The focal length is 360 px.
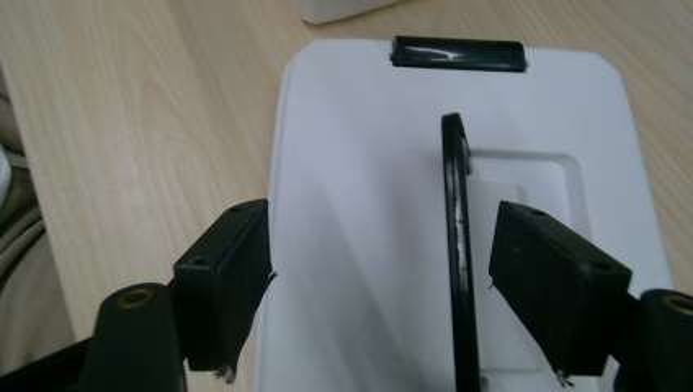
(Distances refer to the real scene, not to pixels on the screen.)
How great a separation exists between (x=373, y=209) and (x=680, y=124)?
20.0cm

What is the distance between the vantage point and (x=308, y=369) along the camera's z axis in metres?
0.14

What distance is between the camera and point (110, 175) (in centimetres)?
18.7

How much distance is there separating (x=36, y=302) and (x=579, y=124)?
1.166 feet

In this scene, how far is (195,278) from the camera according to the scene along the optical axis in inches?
2.62

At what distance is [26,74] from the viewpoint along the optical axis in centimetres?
20.2

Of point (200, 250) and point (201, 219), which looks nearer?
point (200, 250)

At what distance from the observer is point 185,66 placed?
0.21 meters

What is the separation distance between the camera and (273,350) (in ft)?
0.47

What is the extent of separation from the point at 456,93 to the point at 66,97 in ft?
0.70

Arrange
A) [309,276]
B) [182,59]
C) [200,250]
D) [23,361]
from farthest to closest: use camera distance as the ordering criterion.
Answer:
[23,361] → [182,59] → [309,276] → [200,250]

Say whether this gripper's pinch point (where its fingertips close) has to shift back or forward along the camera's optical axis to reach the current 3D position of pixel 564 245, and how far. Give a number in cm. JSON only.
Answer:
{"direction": "back", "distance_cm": 3.8}

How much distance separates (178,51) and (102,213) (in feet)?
0.34

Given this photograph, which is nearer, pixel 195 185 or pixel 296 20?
pixel 195 185

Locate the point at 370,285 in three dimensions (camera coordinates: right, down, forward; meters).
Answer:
(0.010, 0.038, 0.150)

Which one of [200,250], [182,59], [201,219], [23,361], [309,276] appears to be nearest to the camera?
[200,250]

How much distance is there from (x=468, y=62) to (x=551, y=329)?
14.4 cm

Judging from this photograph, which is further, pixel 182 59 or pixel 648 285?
pixel 182 59

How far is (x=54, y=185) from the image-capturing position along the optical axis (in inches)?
7.28

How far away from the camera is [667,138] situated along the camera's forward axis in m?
0.21

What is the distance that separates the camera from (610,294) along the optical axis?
0.217ft

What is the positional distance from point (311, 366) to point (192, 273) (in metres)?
0.09

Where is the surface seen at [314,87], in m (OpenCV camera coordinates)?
(-0.015, -0.053, 0.175)

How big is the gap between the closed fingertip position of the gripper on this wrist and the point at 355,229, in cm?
4.4

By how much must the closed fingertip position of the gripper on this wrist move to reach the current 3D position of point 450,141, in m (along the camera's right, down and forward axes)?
(0.028, -0.026, 0.014)

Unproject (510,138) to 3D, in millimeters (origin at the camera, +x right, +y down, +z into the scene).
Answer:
(80, -28, 172)

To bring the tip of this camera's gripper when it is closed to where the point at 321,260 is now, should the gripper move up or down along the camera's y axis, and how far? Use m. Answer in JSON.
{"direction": "down", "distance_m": 0.021}
